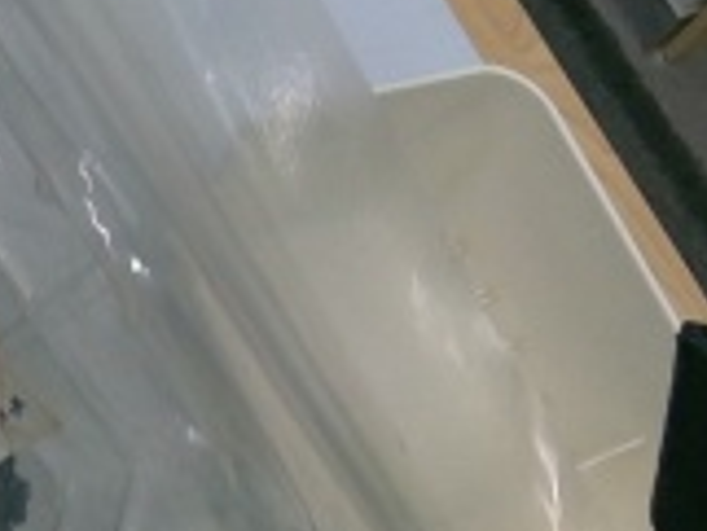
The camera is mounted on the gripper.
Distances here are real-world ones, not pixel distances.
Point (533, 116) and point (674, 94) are 1267 mm apart.
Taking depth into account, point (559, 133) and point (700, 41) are 1336 mm apart.
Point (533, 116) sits 370 mm from the camera.
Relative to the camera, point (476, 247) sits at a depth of 411 mm.
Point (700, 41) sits 1581 mm from the camera.
